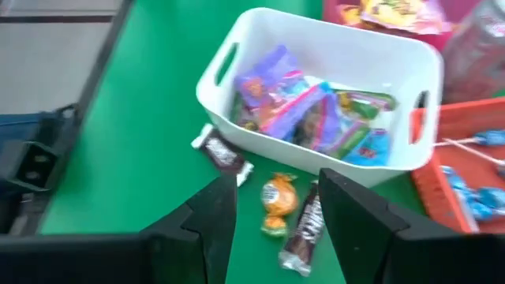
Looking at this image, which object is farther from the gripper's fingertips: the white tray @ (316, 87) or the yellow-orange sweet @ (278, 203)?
white tray

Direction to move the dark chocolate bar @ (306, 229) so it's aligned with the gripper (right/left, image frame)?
left

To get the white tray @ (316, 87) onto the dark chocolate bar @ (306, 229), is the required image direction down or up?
down

